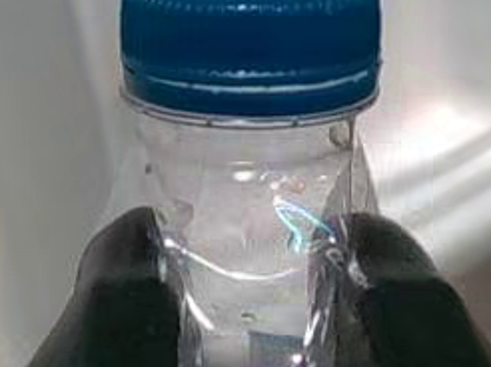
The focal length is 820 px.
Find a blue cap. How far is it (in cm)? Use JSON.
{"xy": [250, 38], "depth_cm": 7.9}
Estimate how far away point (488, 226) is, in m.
0.223
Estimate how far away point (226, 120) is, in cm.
8.4
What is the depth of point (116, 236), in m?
0.087
